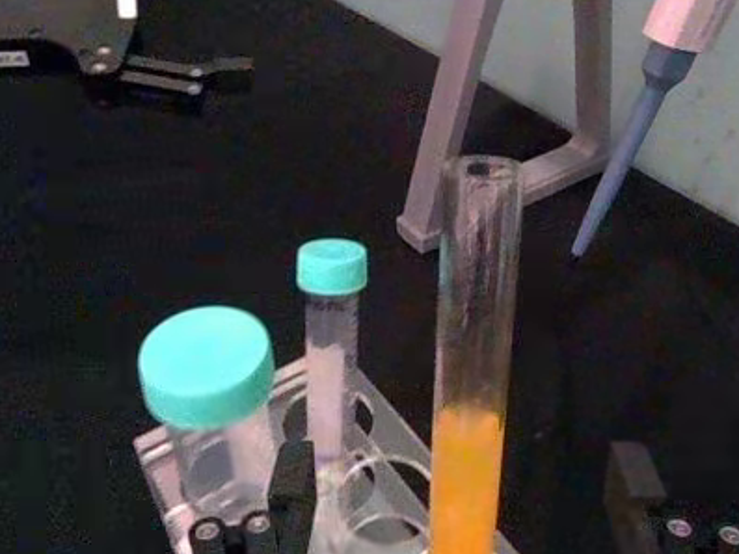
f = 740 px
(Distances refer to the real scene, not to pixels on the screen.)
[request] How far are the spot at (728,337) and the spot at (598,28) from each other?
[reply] about 0.185 metres
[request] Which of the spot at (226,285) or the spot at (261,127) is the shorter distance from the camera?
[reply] the spot at (226,285)
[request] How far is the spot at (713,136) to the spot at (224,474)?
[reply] about 0.359 metres
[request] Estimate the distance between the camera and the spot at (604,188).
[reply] about 0.292 metres
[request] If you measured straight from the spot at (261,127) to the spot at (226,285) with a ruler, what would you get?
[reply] about 0.172 metres
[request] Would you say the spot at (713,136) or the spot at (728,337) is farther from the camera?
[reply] the spot at (713,136)
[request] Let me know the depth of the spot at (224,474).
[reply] about 0.215 metres
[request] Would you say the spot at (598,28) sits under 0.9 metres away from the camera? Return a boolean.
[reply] true
